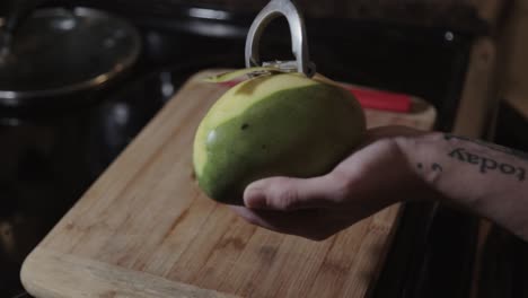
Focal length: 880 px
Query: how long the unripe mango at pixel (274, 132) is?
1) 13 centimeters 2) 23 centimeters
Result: 1) 13 centimeters
